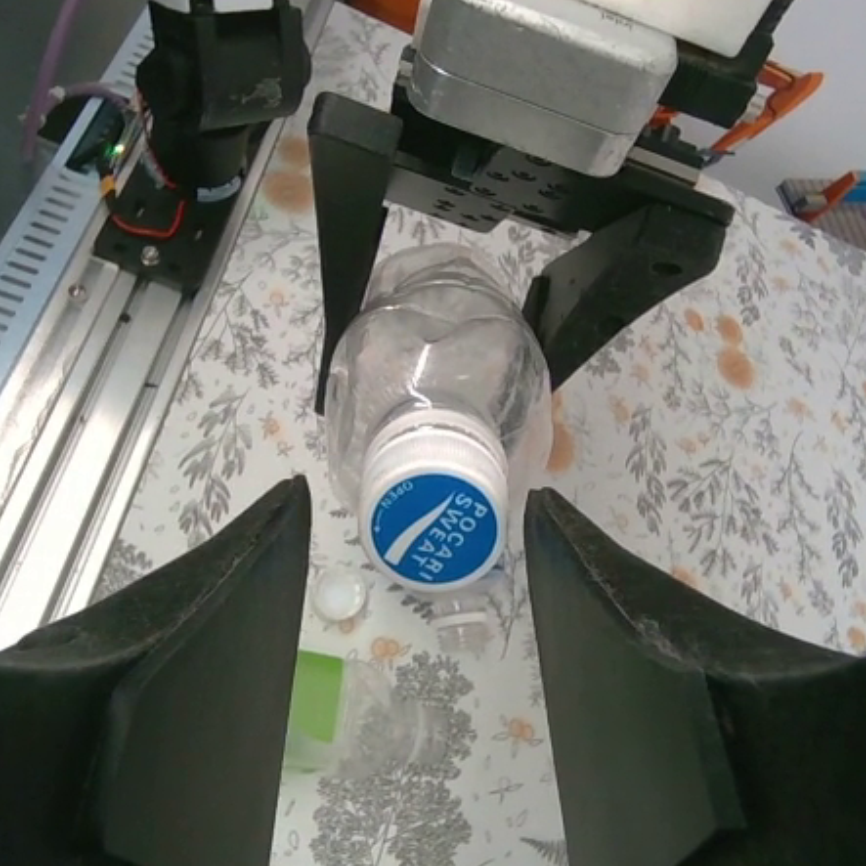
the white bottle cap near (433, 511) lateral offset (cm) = 0.3 to the right
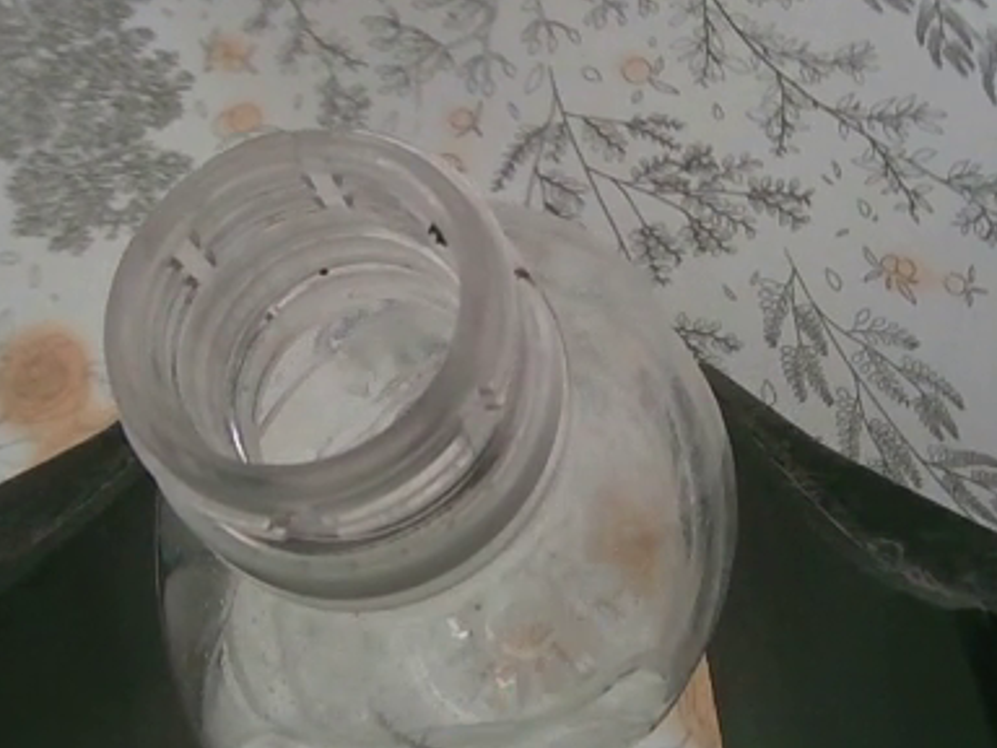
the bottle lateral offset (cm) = 0.3 to the left
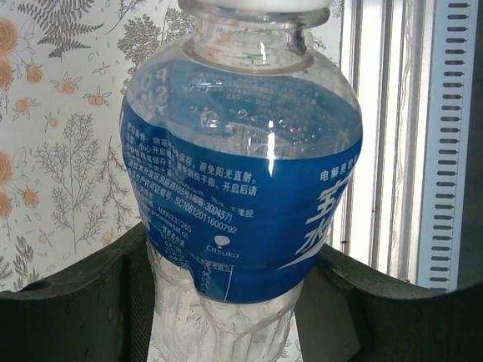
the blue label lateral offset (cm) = 0.4 to the right
